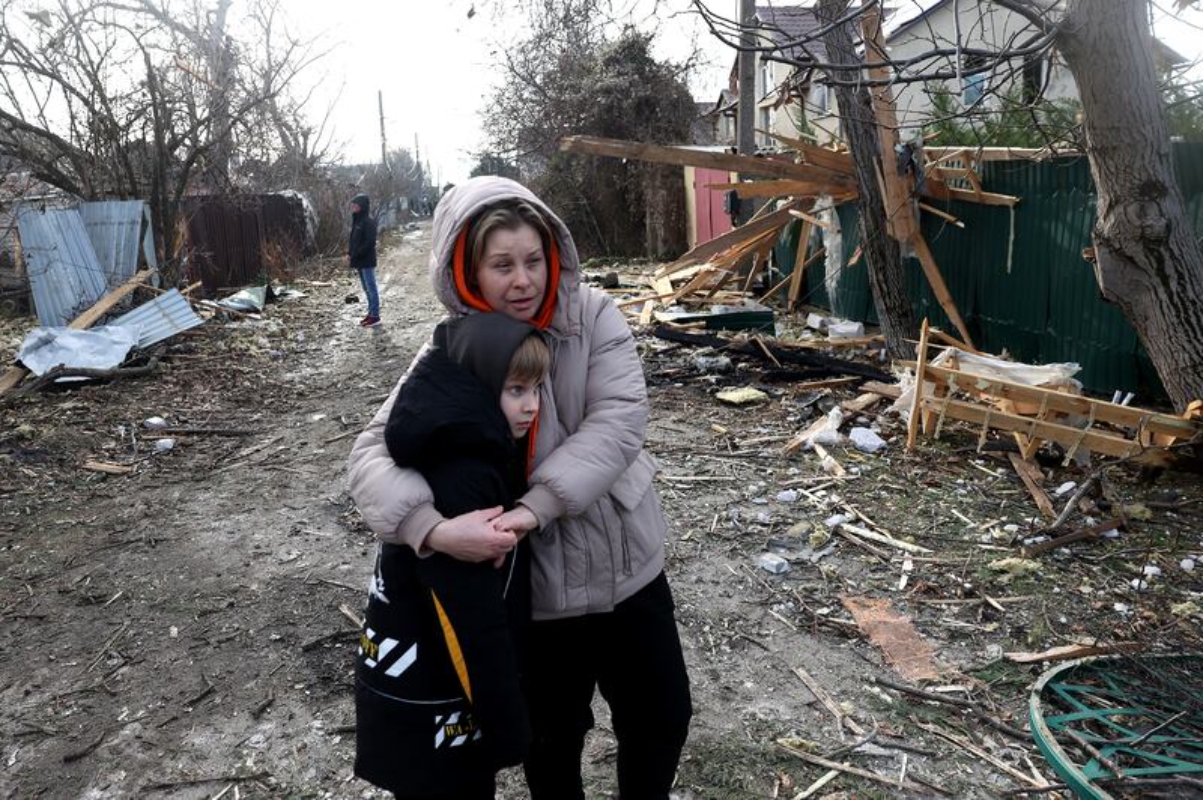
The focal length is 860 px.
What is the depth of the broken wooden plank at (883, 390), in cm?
706.2
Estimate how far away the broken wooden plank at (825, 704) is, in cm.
327.5
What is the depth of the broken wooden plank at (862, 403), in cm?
693.4
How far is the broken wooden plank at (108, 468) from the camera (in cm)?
635.9
